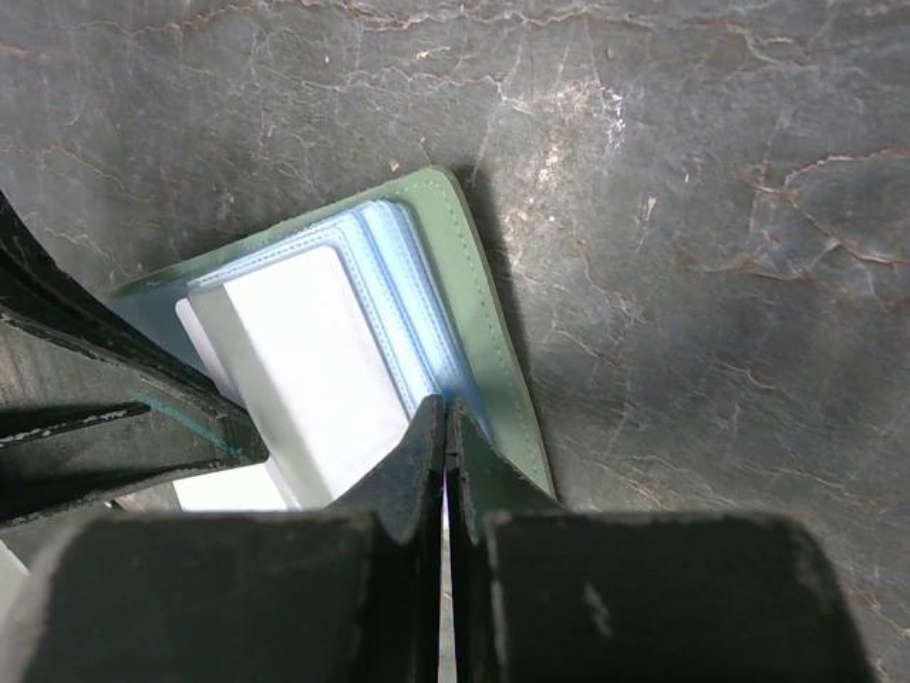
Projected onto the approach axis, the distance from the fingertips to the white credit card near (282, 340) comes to 0.024 m.
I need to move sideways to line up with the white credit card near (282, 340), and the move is 0.048 m to the left.
